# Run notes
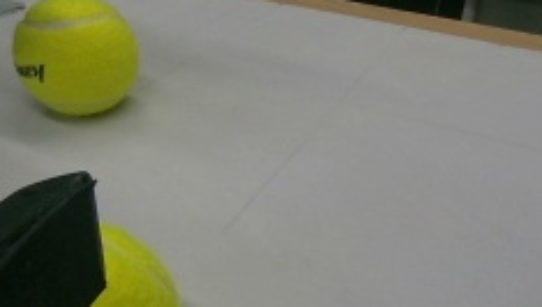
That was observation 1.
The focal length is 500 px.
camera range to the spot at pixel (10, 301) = 6.2 centimeters
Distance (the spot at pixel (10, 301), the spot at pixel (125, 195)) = 17.8 centimeters
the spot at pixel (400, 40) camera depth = 39.3 centimeters
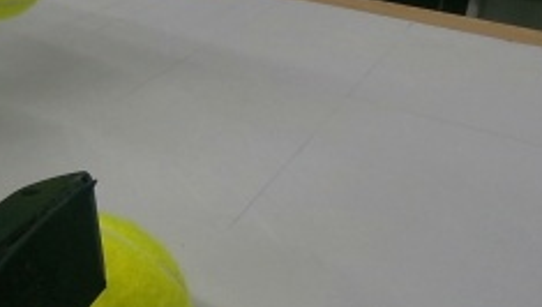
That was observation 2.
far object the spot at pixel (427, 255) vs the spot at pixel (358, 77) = the spot at pixel (358, 77)
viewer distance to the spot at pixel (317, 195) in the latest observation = 23.1 centimeters
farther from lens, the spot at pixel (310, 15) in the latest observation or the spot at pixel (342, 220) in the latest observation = the spot at pixel (310, 15) in the latest observation
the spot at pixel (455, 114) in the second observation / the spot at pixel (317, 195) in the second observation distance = 11.6 centimeters
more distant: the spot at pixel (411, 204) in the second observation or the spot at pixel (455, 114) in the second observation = the spot at pixel (455, 114) in the second observation
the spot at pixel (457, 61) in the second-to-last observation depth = 36.1 centimeters
